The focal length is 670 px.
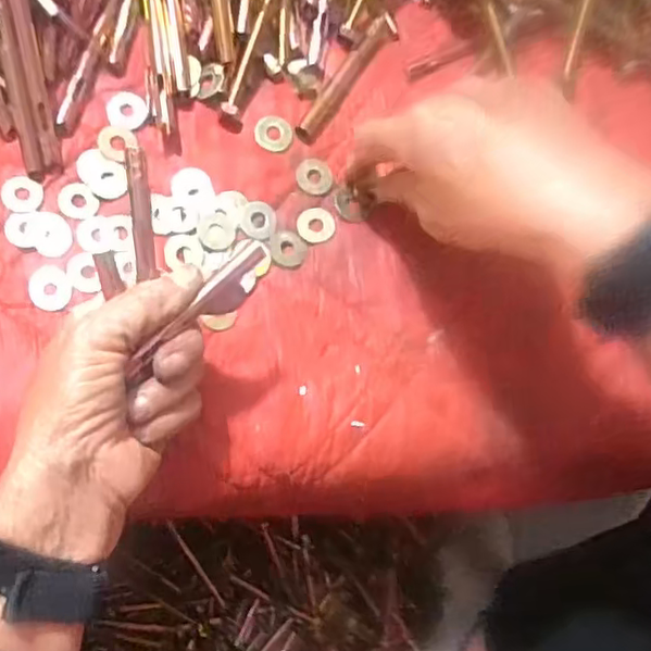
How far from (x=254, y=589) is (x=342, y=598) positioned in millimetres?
107

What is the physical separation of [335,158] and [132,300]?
19.1 centimetres

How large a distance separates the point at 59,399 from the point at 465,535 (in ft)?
2.098

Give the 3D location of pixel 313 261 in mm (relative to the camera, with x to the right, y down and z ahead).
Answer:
(-11, -32, 405)

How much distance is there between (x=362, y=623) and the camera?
2.281 ft

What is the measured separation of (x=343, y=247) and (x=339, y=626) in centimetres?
44.0

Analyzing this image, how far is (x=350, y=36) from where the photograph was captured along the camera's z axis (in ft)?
1.469

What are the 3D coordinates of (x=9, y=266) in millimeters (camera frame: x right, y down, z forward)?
(-174, -30, 359)

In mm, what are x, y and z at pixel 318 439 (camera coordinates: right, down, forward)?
(-6, 66, 370)

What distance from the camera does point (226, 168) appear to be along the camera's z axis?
0.409 meters

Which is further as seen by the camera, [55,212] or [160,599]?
[160,599]

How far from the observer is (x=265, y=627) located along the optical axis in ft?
2.052

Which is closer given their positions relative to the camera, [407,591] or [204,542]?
[204,542]

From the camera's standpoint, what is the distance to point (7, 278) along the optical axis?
356 millimetres

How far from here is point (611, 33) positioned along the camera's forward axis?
0.496 metres

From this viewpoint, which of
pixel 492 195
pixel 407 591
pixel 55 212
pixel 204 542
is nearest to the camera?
pixel 492 195

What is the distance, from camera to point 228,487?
1.185ft

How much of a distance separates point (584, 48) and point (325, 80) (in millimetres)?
164

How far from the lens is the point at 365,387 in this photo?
15.22 inches

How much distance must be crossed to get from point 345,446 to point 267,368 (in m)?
0.061

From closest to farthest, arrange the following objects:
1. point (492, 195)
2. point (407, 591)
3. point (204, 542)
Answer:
point (492, 195), point (204, 542), point (407, 591)

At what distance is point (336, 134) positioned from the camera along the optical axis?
437 millimetres

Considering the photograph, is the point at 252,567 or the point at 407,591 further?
the point at 407,591
